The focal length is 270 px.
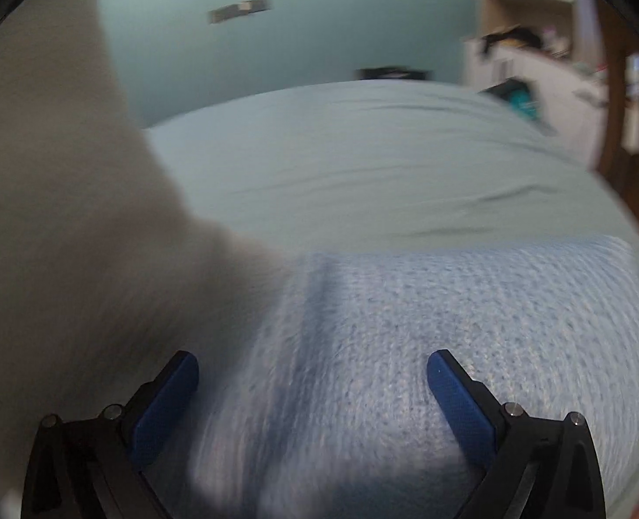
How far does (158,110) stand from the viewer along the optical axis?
114.0cm

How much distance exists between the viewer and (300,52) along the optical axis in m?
1.091

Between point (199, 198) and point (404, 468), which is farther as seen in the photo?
point (199, 198)

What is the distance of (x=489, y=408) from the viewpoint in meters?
0.066

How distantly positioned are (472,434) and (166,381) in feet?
0.373

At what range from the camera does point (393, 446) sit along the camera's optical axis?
0.302 feet

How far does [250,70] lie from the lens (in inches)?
44.15

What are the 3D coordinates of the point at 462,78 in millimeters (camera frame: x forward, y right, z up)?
(1216, 893, 1134)

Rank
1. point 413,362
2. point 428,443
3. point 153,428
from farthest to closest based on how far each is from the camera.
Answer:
1. point 413,362
2. point 428,443
3. point 153,428

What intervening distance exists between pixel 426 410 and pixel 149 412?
0.372 feet

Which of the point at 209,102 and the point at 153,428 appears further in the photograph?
the point at 209,102

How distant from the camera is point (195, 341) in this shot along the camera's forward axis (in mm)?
133

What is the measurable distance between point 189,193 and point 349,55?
1.356 m

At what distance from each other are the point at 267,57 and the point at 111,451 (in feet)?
5.026

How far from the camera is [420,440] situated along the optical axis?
9.1 centimetres

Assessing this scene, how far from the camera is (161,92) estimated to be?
3.536 feet

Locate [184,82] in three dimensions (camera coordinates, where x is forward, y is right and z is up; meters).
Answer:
(1.079, -0.704, 0.967)

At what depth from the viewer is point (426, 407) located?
103 mm

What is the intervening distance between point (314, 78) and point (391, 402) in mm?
1512

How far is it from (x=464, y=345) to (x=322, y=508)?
0.109 m

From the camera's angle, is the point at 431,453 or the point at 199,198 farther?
the point at 199,198

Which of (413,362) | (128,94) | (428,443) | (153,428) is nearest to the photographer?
(153,428)

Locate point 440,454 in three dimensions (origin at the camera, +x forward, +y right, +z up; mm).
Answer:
(84, 53, -82)
